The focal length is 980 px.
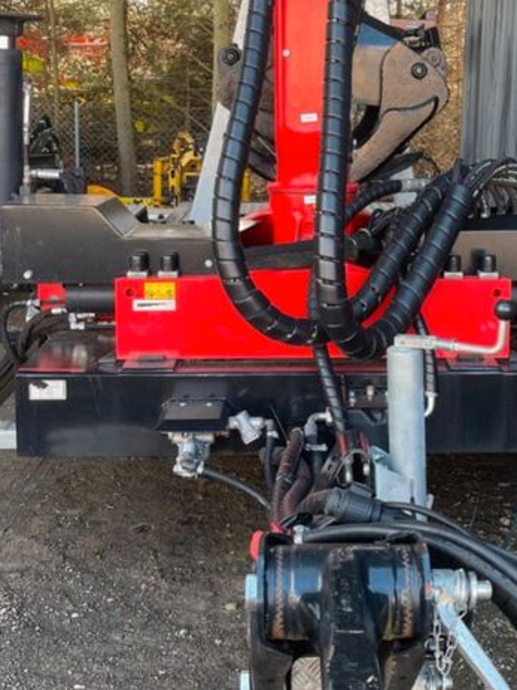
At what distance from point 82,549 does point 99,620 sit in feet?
1.79

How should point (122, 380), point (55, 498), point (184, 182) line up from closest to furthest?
point (122, 380) → point (55, 498) → point (184, 182)

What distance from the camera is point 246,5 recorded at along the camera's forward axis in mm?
3269

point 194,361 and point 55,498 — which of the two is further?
point 55,498

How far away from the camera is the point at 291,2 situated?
333 cm

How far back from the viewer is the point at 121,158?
14560mm

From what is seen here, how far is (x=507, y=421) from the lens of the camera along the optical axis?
3222 mm

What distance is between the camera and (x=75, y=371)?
10.8ft

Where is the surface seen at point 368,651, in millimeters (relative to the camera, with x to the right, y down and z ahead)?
(175, 476, 1582)

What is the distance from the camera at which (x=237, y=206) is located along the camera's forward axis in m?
2.99

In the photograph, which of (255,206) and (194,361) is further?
(255,206)

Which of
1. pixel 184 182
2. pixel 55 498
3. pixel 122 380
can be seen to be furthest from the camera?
pixel 184 182

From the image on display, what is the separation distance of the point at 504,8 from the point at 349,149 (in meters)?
7.37

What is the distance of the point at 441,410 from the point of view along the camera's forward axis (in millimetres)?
3216

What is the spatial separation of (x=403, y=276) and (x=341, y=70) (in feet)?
2.38

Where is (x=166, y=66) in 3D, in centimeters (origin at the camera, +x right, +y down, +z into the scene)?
(-147, -442, 1536)

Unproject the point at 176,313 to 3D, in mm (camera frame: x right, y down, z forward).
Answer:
(-278, -112, 3415)

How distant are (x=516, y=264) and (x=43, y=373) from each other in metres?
1.63

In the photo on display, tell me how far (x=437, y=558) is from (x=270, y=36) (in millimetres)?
1755

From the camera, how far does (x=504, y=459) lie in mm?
4492

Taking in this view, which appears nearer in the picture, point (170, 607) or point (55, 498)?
point (170, 607)

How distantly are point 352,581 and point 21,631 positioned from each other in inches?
76.2

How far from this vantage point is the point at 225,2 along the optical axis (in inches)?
519
